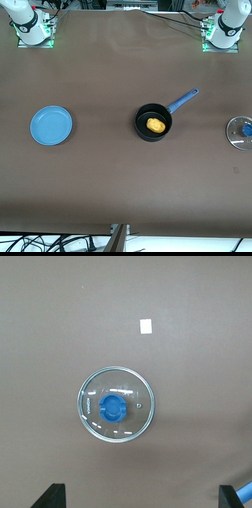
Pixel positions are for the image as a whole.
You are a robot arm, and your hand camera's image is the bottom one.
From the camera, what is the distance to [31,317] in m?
0.60

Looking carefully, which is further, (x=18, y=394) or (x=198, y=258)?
(x=18, y=394)

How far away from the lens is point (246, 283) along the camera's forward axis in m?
0.53

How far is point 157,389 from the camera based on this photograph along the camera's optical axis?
1.890 ft

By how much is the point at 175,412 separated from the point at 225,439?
0.13 metres

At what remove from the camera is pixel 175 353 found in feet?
1.85

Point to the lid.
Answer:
[117, 404]

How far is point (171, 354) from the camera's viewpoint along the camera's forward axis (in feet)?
1.86

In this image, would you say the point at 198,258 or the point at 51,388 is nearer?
the point at 198,258

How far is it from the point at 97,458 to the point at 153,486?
0.477ft

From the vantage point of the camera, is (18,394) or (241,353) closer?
(241,353)

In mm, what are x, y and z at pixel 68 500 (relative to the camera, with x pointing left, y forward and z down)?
(135, 621, 280)

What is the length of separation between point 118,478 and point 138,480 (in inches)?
1.86

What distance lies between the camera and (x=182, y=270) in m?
0.55

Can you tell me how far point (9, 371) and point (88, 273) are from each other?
0.914 feet

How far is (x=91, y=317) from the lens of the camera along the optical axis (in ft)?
1.92

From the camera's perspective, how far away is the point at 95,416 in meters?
0.60

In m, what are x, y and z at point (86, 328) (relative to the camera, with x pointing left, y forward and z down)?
(0.084, 0.588, -0.117)
